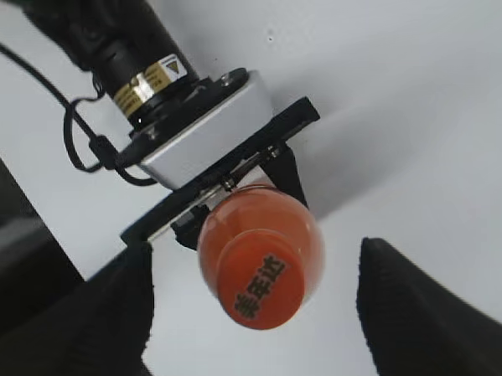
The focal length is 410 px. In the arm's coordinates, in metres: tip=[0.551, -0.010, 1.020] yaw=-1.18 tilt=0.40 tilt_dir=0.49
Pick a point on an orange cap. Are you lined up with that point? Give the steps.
Orange cap: at (260, 276)
Spot straight below the gripper: (260, 260)
Error right in the image ≈ 0.000 m
Error up in the image ≈ -0.005 m
Image right, in the arm's axes = (cos(yaw), sin(yaw)) = (cos(-1.18), sin(-1.18)) = (0.381, -0.925)
Image up, in the arm's axes = (-sin(yaw), cos(yaw)) = (0.925, 0.381)
Move = error right × image right + error up × image up = 0.000 × (0.381, -0.925) + (-0.005) × (0.925, 0.381) = (-0.005, -0.002) m
Target = tip + move = (0.551, -0.010) + (-0.005, -0.002) = (0.546, -0.012) m
Length of the move = √((-0.005)² + (-0.002)²) = 0.005 m
Lined up (within 0.02 m)? 0.005 < 0.02, so yes
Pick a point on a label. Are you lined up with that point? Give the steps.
Label: at (163, 73)
Spot straight below the gripper: (260, 260)
Error right in the image ≈ -0.064 m
Error up in the image ≈ 0.094 m
Image right, in the arm's axes = (cos(yaw), sin(yaw)) = (cos(-1.18), sin(-1.18)) = (0.381, -0.925)
Image up, in the arm's axes = (-sin(yaw), cos(yaw)) = (0.925, 0.381)
Move = error right × image right + error up × image up = -0.064 × (0.381, -0.925) + 0.094 × (0.925, 0.381) = (0.063, 0.095) m
Target = tip + move = (0.551, -0.010) + (0.063, 0.095) = (0.614, 0.085) m
Length of the move = √(0.063² + 0.095²) = 0.114 m
Lined up (within 0.02 m)? 0.114 ≥ 0.02, so no
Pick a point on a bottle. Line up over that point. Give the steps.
Bottle: at (260, 240)
Spot straight below the gripper: (260, 260)
Error right in the image ≈ 0.000 m
Error up in the image ≈ 0.007 m
Image right, in the arm's axes = (cos(yaw), sin(yaw)) = (cos(-1.18), sin(-1.18)) = (0.381, -0.925)
Image up, in the arm's axes = (-sin(yaw), cos(yaw)) = (0.925, 0.381)
Move = error right × image right + error up × image up = 0.000 × (0.381, -0.925) + 0.007 × (0.925, 0.381) = (0.006, 0.003) m
Target = tip + move = (0.551, -0.010) + (0.006, 0.003) = (0.557, -0.007) m
Length of the move = √(0.006² + 0.003²) = 0.007 m
Already lined up (within 0.02 m)? 0.007 < 0.02, so yes
